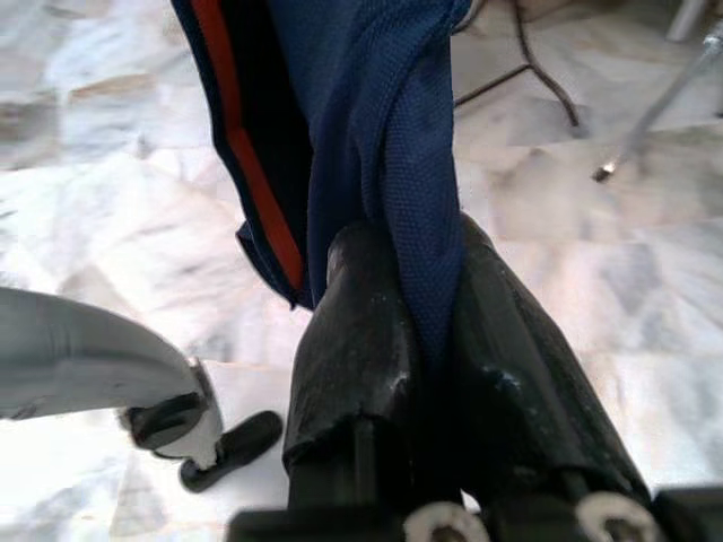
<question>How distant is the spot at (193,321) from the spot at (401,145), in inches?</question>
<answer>The Euclidean distance from the spot at (401,145) to the spot at (193,321) measures 37.0 inches.</answer>
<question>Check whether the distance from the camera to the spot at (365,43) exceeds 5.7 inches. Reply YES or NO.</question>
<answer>NO</answer>
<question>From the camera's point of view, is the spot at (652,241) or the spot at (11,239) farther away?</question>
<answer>Ranking the spot at (11,239) and the spot at (652,241) by depth, the farther comes out as the spot at (11,239).</answer>
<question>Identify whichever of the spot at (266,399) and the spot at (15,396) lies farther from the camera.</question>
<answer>Of the spot at (266,399) and the spot at (15,396), the one sitting further away is the spot at (266,399).</answer>
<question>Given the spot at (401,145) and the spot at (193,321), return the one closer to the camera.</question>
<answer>Out of the spot at (401,145) and the spot at (193,321), closest to the camera is the spot at (401,145).</answer>
